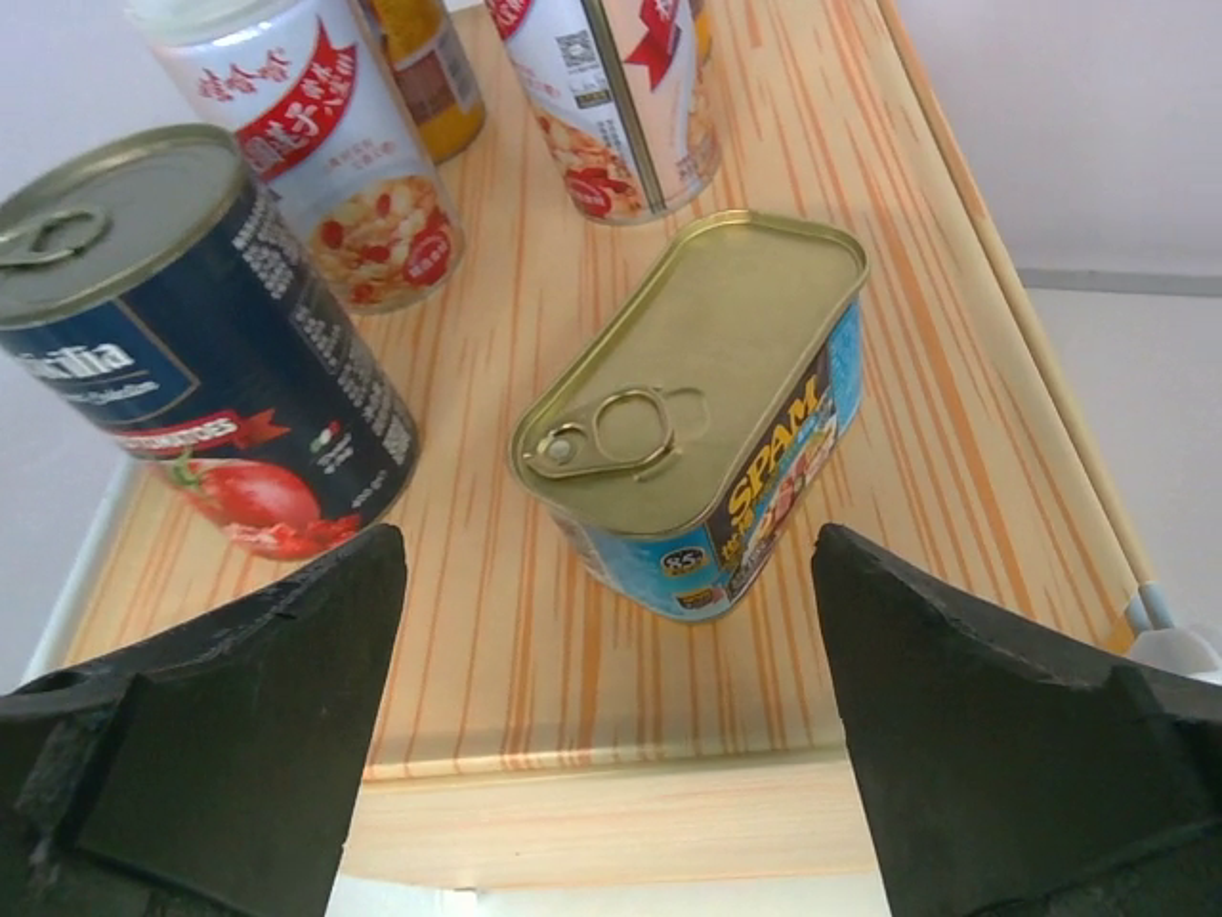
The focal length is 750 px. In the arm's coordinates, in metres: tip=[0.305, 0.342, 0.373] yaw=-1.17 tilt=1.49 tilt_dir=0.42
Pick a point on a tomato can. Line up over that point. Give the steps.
Tomato can: at (163, 300)
Where the gripper would land: (642, 605)
Gap right in the picture ≈ -0.090 m
Gap up in the picture ≈ 0.051 m
Picture right, in the arm's axes = (cos(yaw), sin(yaw)) = (cos(-1.17), sin(-1.17)) = (0.390, -0.921)
Picture up, in the arm's axes = (-sin(yaw), cos(yaw)) = (0.921, 0.390)
Move = gap right × picture right + gap up × picture up = -0.090 × (0.390, -0.921) + 0.051 × (0.921, 0.390) = (0.012, 0.103) m
Goal = tip + move = (0.305, 0.342) + (0.012, 0.103) = (0.317, 0.445) m
Length of the move = √(0.012² + 0.103²) = 0.104 m
Lined up before moving (within 0.02 m)? 0.104 ≥ 0.02, so no
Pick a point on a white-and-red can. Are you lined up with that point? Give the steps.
White-and-red can: at (608, 67)
Where the gripper would land: (642, 605)
Gap right in the picture ≈ 0.002 m
Gap up in the picture ≈ 0.171 m
Picture right, in the arm's axes = (cos(yaw), sin(yaw)) = (cos(-1.17), sin(-1.17)) = (0.390, -0.921)
Picture up, in the arm's axes = (-sin(yaw), cos(yaw)) = (0.921, 0.390)
Move = gap right × picture right + gap up × picture up = 0.002 × (0.390, -0.921) + 0.171 × (0.921, 0.390) = (0.158, 0.065) m
Goal = tip + move = (0.305, 0.342) + (0.158, 0.065) = (0.463, 0.407) m
Length of the move = √(0.158² + 0.065²) = 0.171 m
Lined up (within 0.02 m)? 0.171 ≥ 0.02, so no
